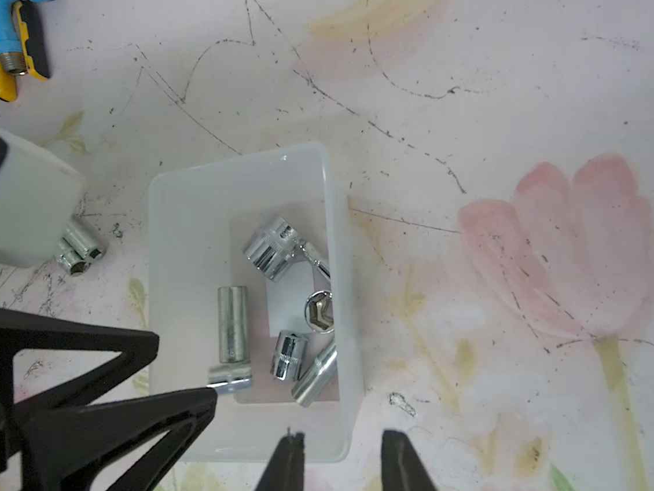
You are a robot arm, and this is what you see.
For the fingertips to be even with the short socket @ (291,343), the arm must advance 5 in.
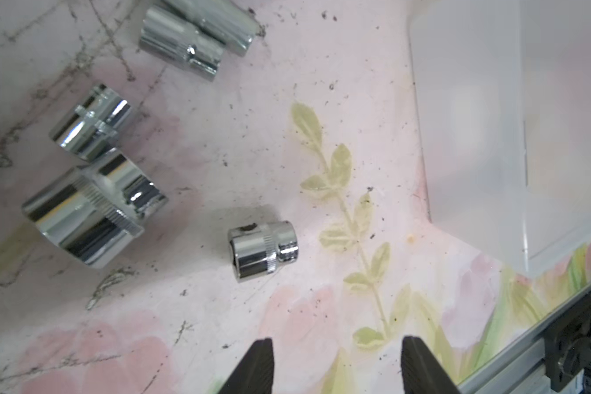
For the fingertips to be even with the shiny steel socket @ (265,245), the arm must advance 2 in.
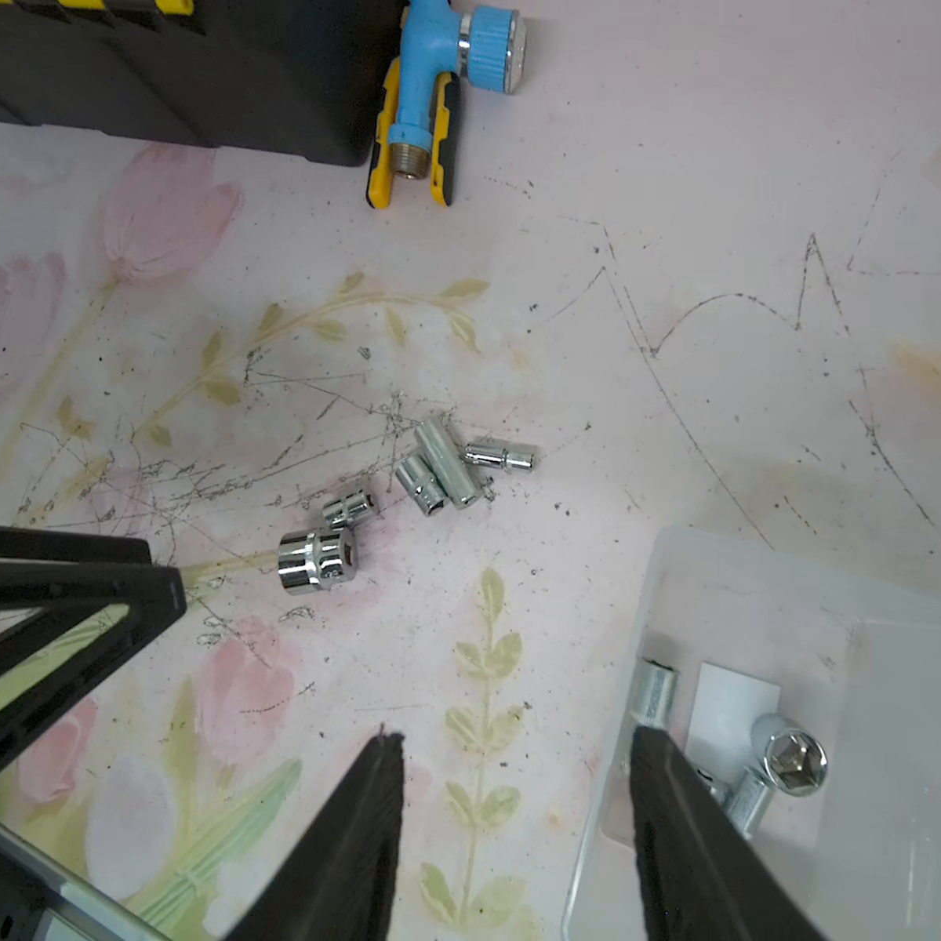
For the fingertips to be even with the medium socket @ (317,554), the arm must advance 6 in.
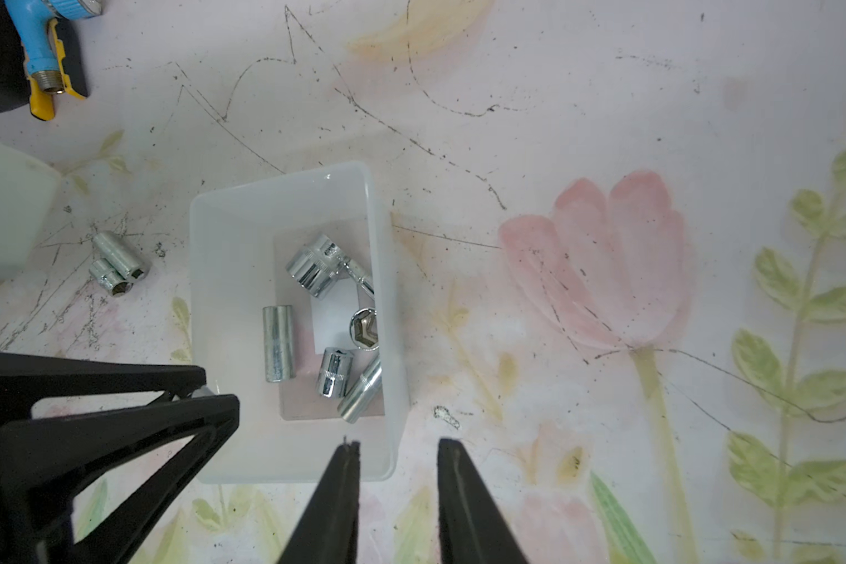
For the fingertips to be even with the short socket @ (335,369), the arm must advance 5 in.
